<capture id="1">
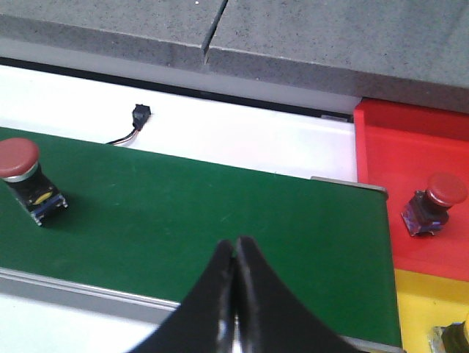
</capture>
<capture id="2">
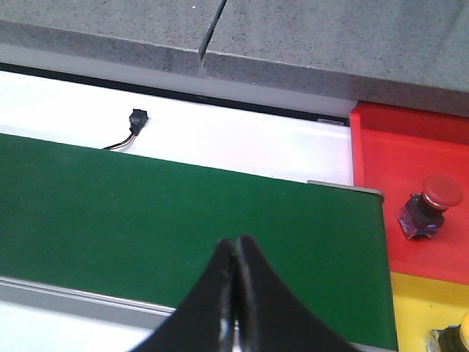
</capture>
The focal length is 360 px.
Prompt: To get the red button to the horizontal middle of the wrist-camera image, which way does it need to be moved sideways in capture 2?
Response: left

